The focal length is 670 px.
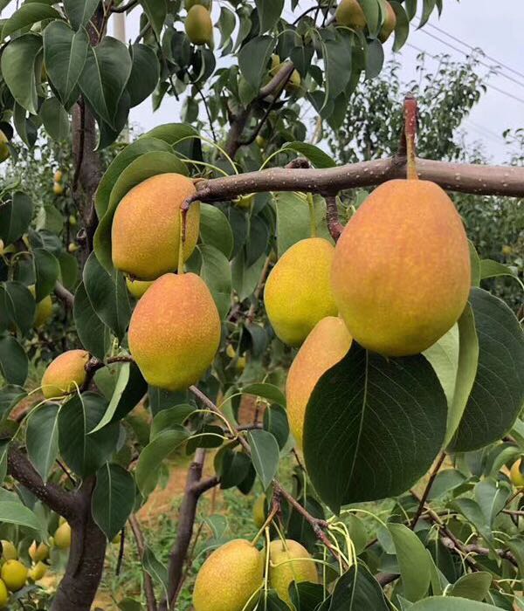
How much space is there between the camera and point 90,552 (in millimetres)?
1085

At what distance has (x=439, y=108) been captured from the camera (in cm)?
496

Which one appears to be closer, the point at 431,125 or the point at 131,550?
the point at 131,550

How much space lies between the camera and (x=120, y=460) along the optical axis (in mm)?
1101

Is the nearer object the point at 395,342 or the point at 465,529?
the point at 395,342

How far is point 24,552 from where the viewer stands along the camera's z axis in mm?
1535

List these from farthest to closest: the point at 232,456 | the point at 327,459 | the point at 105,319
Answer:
1. the point at 232,456
2. the point at 105,319
3. the point at 327,459

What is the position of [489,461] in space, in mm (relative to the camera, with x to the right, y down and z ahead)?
(371, 254, 1085)

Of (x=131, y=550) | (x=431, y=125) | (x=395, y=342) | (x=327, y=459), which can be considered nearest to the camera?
(x=395, y=342)

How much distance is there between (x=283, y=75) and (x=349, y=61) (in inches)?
11.4

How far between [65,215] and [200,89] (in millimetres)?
1958

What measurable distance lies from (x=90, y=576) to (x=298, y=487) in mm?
399

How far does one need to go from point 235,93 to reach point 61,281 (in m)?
0.62

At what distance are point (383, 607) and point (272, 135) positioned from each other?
155cm

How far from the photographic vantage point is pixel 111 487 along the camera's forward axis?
888 millimetres

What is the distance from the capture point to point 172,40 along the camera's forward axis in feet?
4.91

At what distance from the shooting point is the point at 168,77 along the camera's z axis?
1.54 meters

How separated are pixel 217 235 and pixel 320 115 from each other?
841mm

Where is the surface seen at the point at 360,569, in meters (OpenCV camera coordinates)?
(0.08, 0.20, 0.51)

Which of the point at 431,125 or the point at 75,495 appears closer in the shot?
the point at 75,495

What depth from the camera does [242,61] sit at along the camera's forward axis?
1.28 metres

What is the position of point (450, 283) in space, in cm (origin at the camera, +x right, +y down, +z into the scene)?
(8, -1, 28)

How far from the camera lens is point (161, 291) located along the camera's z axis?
0.43 metres
